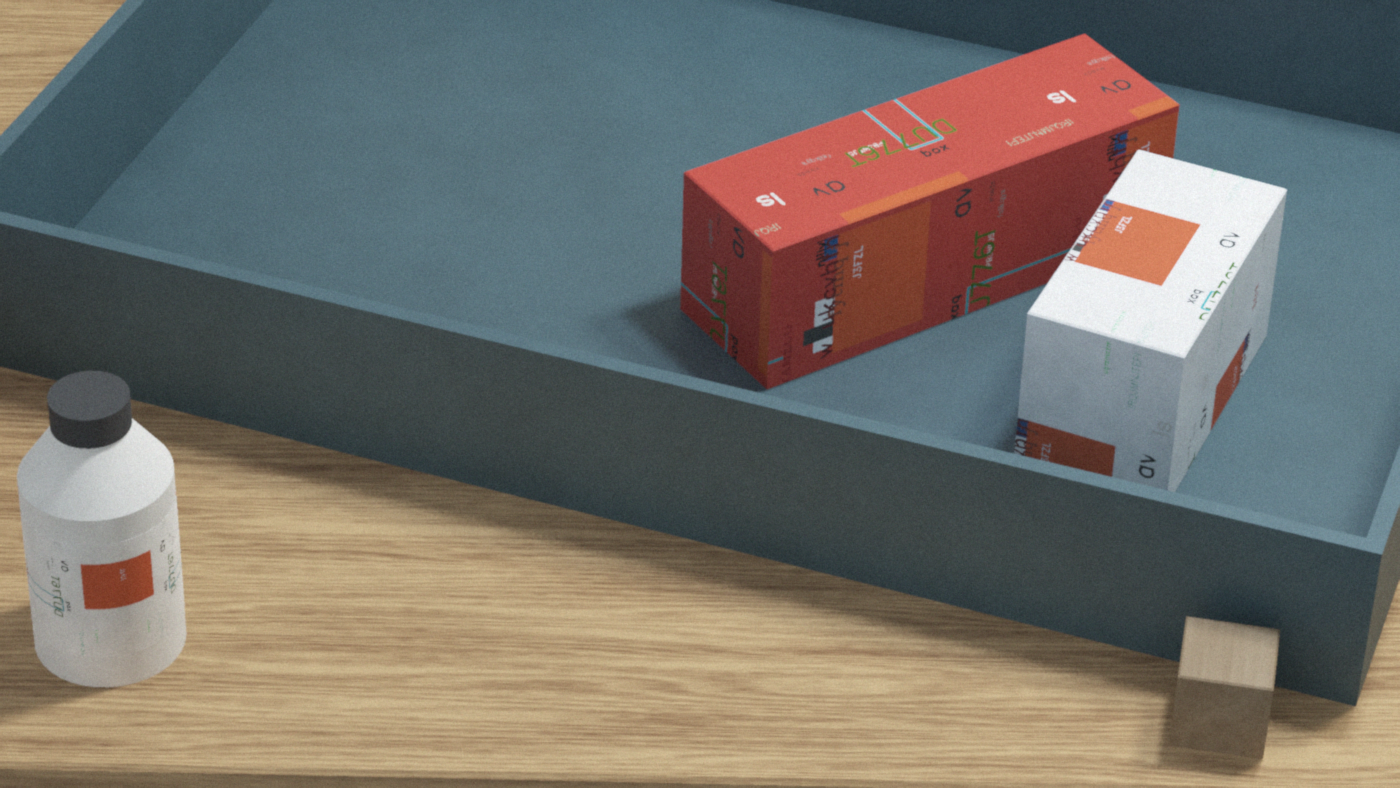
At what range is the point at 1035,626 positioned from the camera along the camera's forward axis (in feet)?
4.90

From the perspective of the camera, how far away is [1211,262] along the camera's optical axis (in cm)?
155.3

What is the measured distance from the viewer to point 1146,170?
1.60 meters

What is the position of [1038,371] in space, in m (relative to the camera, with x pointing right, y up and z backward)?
(0.135, 0.009, -1.537)

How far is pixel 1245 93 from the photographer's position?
1.79 m

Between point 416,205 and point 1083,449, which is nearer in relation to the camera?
point 1083,449

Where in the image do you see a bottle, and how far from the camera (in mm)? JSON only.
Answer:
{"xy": [101, 538], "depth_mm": 1409}

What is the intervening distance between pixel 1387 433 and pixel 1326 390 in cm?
3.6

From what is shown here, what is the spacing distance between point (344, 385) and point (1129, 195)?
0.33m

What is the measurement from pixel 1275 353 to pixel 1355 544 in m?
0.23

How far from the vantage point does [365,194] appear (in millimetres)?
1712

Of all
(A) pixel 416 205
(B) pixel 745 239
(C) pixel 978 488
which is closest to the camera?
(C) pixel 978 488

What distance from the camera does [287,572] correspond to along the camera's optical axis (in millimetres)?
1509

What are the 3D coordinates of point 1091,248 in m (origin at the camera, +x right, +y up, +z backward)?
(0.159, 0.059, -1.558)

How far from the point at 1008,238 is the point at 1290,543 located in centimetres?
25.9

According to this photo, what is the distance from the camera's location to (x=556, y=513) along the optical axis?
1.54m

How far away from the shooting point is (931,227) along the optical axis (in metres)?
1.61

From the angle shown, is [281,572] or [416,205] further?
[416,205]
